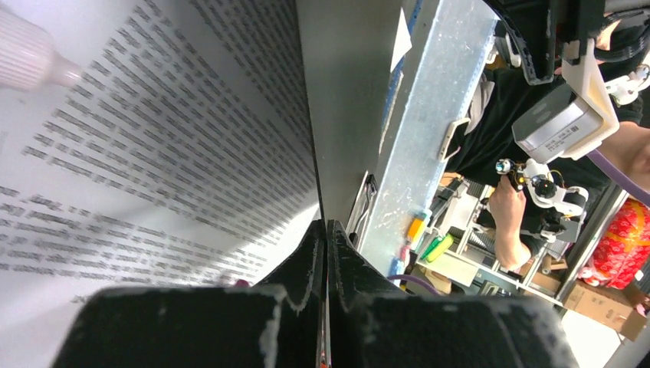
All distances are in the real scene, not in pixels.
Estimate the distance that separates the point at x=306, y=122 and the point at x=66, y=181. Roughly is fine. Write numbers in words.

thirteen centimetres

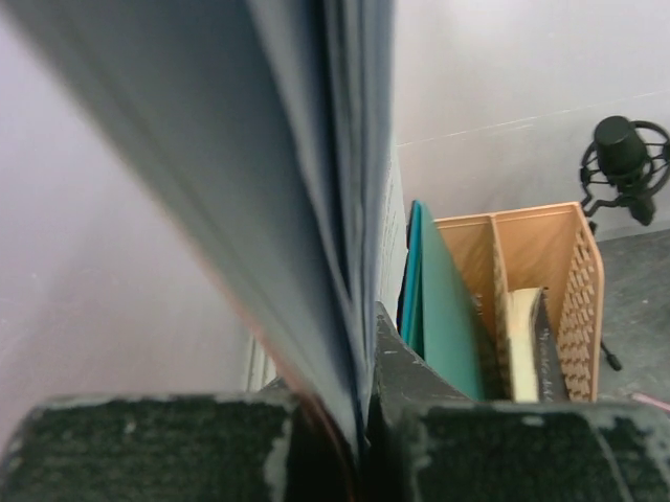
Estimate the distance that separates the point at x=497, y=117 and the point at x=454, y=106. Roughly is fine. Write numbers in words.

six centimetres

